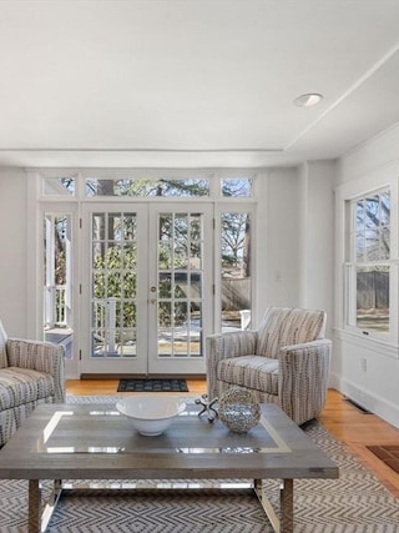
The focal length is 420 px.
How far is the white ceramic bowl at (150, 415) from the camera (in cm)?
200.6
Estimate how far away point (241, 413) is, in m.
2.006
